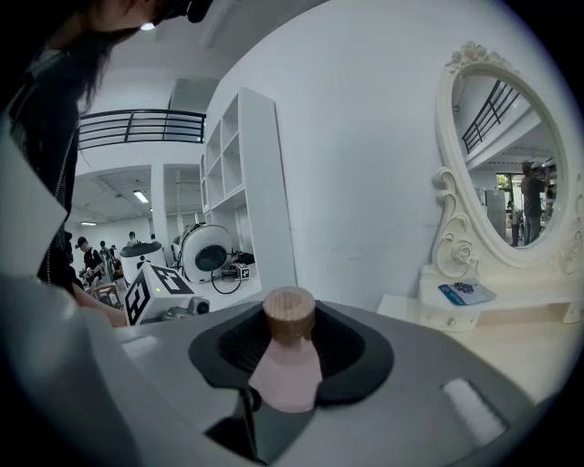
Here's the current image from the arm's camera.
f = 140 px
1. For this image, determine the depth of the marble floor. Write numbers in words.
not visible
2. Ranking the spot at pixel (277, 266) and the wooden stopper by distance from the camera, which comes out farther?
the spot at pixel (277, 266)
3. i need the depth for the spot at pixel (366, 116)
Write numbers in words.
three hundred ninety millimetres
